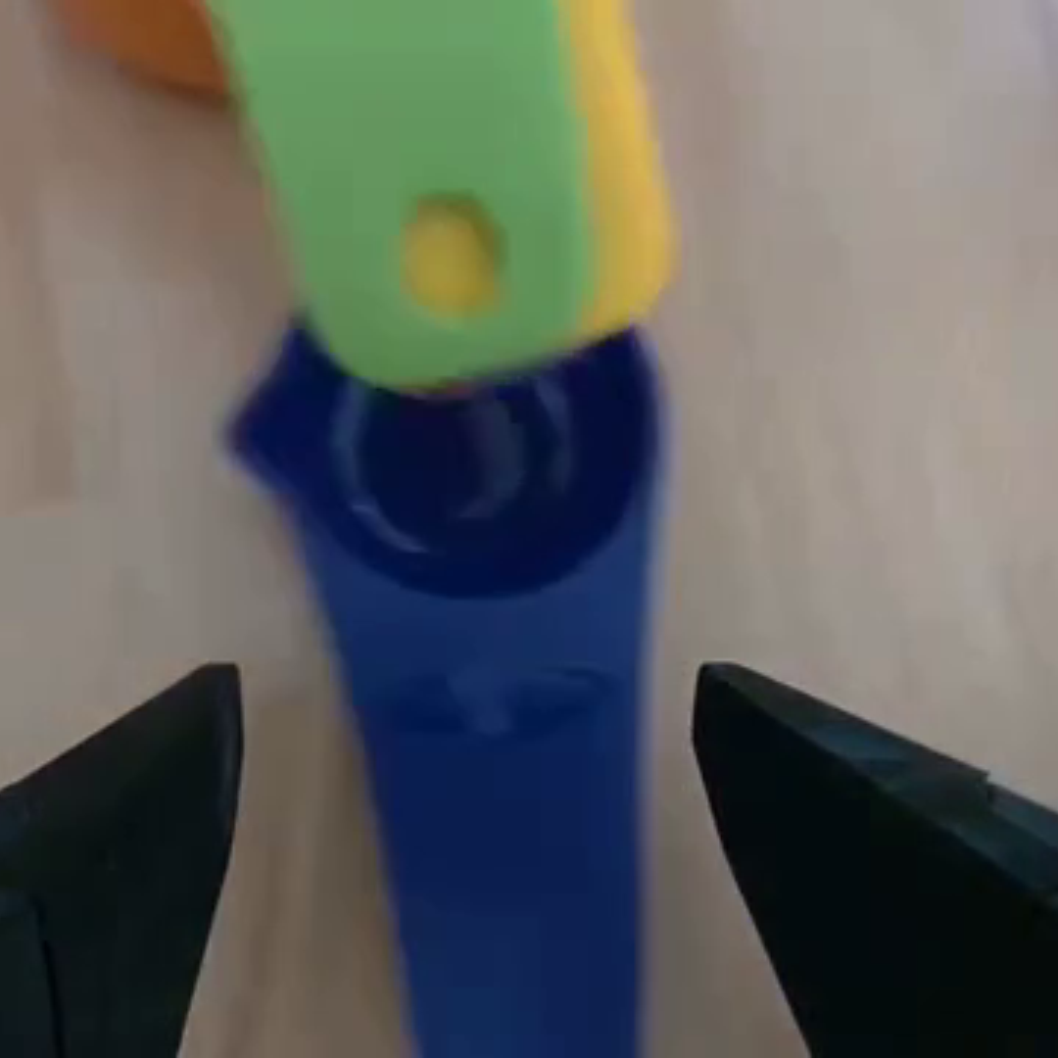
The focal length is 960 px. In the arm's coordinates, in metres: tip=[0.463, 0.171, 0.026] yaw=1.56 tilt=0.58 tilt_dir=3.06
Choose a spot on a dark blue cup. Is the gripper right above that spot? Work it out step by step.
Dark blue cup: at (471, 636)
Where the gripper would land: (464, 705)
Gap right in the picture ≈ 0.001 m
Gap up in the picture ≈ 0.010 m
Picture right, in the arm's axes = (cos(yaw), sin(yaw)) = (cos(1.56), sin(1.56)) = (0.011, 1.000)
Picture up, in the arm's axes = (-sin(yaw), cos(yaw)) = (-1.000, 0.011)
Move = gap right × picture right + gap up × picture up = 0.001 × (0.011, 1.000) + 0.010 × (-1.000, 0.011) = (-0.010, 0.001) m
Goal = tip + move = (0.463, 0.171) + (-0.010, 0.001) = (0.453, 0.172) m
Length of the move = √((-0.010)² + 0.001²) = 0.010 m
Lined up (within 0.02 m)? 0.010 < 0.02, so yes
